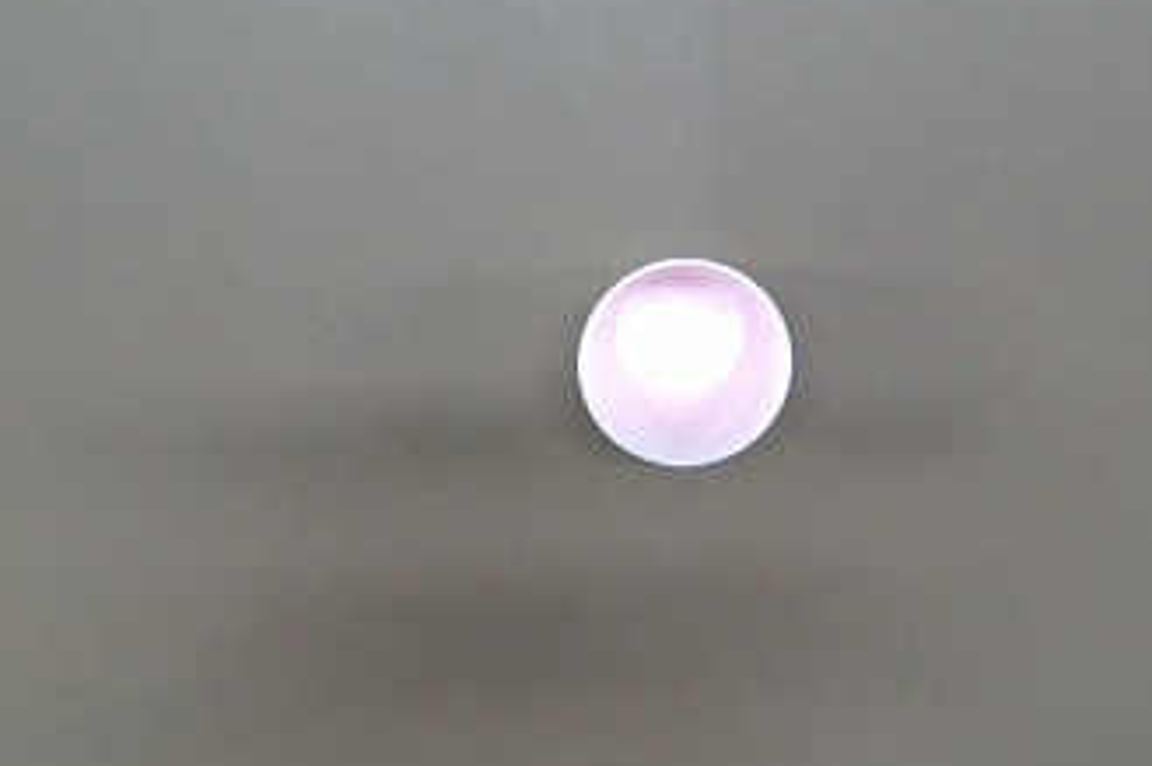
I'm curious how wide the cup is.
Around 8.8 cm across.

distance from camera to the cup?
The depth is 56.4 cm.

